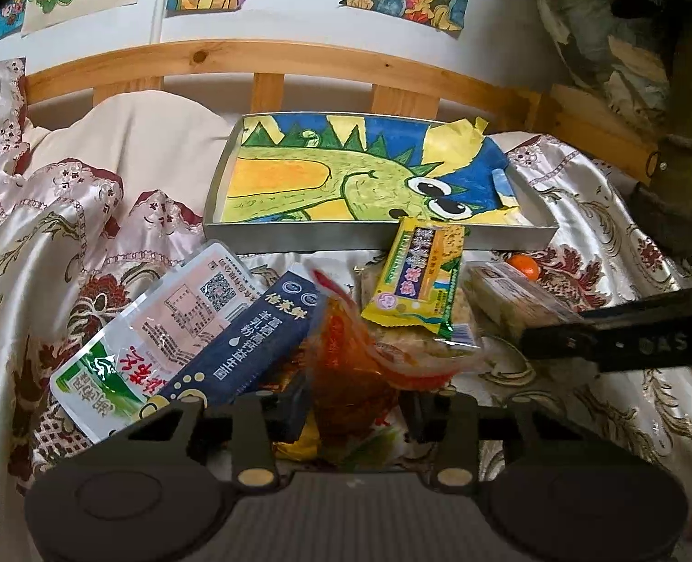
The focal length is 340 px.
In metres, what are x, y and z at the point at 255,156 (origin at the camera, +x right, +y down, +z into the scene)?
(-0.116, -0.159, 0.403)

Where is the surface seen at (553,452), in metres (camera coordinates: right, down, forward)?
(0.046, 0.038, 0.057)

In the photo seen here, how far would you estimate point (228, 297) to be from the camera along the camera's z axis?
0.727 feet

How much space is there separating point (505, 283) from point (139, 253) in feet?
0.920

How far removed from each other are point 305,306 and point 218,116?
0.362 metres

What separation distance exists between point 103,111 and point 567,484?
53.2cm

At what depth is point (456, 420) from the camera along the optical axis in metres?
0.080

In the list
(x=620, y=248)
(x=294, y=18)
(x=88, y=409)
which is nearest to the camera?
(x=88, y=409)

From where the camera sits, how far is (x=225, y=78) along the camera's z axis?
16.45 inches

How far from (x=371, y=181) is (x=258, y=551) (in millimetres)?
383

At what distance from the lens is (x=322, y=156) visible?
1.365 ft

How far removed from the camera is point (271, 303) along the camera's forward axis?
0.654 ft

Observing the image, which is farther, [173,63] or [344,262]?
[173,63]

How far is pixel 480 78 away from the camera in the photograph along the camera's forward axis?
1.837ft

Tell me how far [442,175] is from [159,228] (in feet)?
1.104

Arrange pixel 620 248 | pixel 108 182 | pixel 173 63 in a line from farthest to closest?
pixel 173 63
pixel 620 248
pixel 108 182

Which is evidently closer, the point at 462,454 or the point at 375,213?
the point at 462,454

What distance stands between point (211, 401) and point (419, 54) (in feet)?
2.076

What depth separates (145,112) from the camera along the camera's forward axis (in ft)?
1.142

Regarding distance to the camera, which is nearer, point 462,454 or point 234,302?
point 462,454

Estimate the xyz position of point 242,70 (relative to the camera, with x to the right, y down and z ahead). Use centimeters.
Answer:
(-15.3, -30.9, 41.2)

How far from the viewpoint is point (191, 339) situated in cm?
19.5

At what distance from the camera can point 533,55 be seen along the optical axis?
1.753 ft
